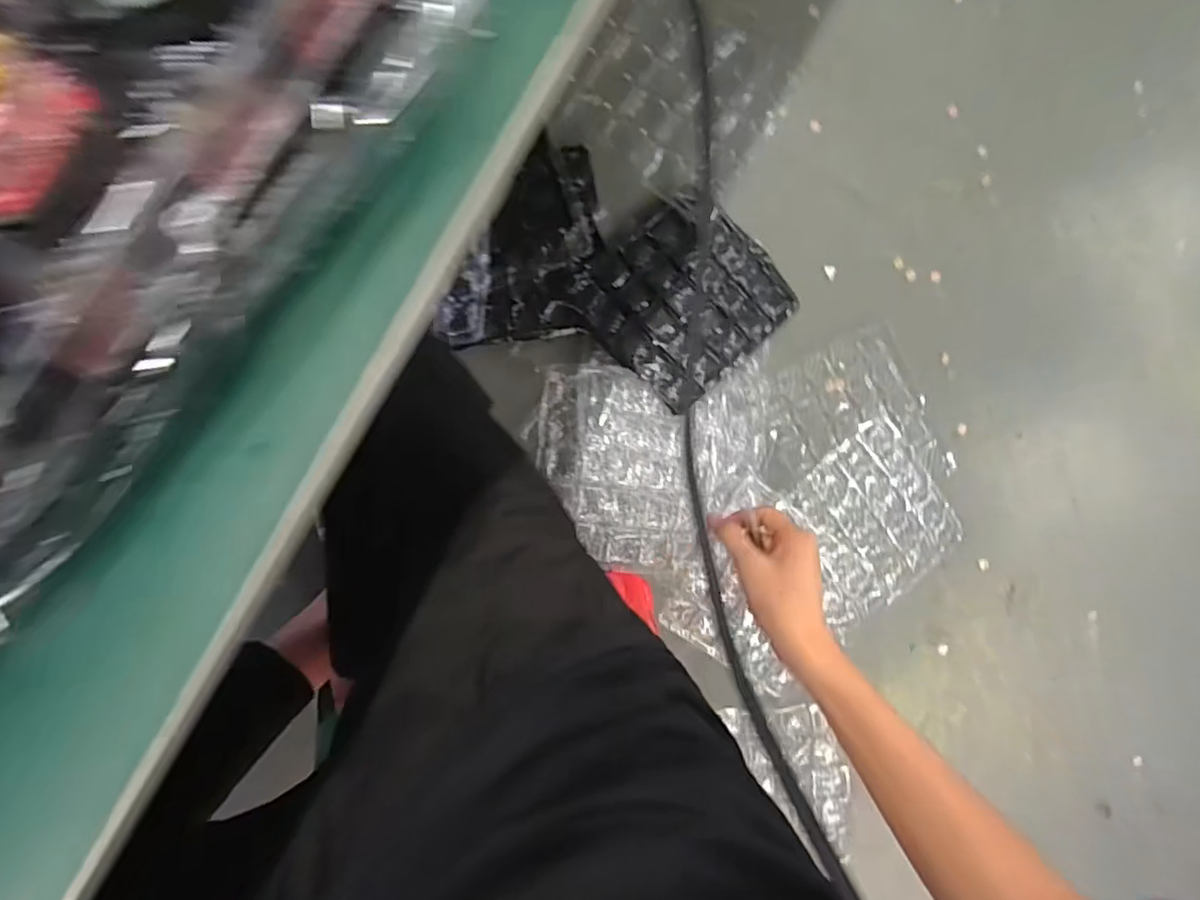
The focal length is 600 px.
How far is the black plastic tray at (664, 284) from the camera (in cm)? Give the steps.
Opposite edges: (620, 225), (749, 354)
Real size ≈ 27.8 cm
Size in pixels = √((749 − 620)² + (354 − 225)²) = 182 px
Distance = focal length × real size / size in pixels = 600 × 27.8 / 182 = 91.6 cm
